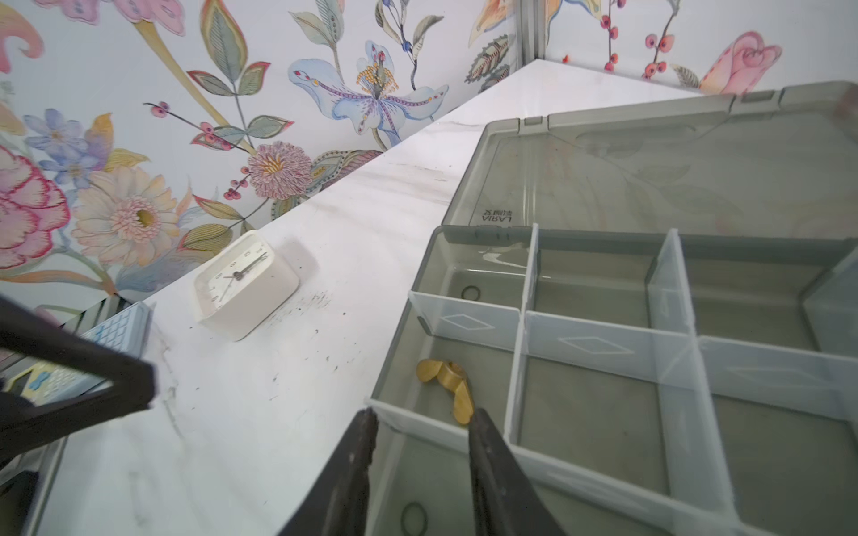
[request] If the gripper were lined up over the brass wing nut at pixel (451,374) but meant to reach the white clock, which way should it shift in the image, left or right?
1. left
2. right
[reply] 1
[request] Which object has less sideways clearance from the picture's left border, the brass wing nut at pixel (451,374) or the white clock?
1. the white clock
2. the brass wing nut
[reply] 1
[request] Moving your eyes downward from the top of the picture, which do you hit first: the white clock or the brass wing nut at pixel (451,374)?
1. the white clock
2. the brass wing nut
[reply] 1
